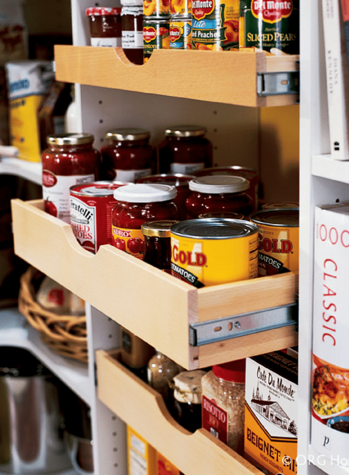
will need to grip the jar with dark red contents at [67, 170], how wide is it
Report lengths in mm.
89 mm
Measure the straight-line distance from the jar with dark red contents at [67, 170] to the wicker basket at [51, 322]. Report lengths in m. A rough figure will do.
0.47 m
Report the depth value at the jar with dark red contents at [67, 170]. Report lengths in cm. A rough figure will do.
151 cm
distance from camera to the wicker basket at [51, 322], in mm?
1888 mm
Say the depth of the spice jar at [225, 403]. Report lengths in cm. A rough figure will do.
135 cm
